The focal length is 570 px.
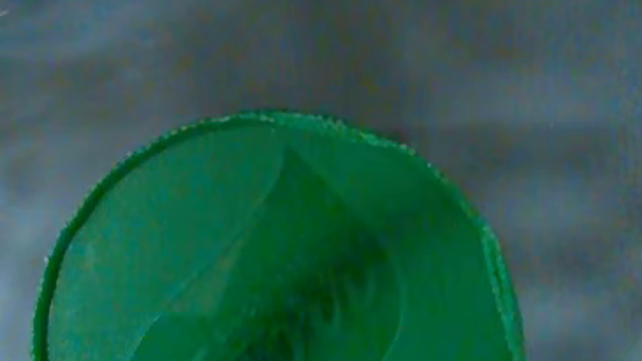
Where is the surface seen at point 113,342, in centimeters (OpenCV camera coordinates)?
(-2.4, 1.9, 6.5)

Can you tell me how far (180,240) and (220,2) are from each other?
0.102 m

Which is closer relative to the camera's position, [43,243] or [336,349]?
[336,349]

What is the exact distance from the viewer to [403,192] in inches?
2.72

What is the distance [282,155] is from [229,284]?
0.055 feet

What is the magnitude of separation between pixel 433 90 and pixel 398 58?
13 millimetres

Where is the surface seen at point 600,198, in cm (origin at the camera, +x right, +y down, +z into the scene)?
(7.4, 0.5, 15.6)

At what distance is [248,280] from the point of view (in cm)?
6.7

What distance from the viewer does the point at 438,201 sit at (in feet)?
0.227

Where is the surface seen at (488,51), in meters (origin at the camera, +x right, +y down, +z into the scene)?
(0.044, -0.034, 0.154)

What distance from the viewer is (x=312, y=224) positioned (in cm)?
6.8

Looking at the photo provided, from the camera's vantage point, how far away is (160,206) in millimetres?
68

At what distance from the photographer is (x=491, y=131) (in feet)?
0.510

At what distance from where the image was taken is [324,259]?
67 millimetres

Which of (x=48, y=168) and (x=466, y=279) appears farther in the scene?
(x=48, y=168)

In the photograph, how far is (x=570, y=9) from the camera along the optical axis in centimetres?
15.4

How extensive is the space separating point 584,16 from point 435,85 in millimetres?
42

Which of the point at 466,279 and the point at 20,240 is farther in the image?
the point at 20,240

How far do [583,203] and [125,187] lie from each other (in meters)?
0.128

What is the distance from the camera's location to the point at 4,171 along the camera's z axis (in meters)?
0.157
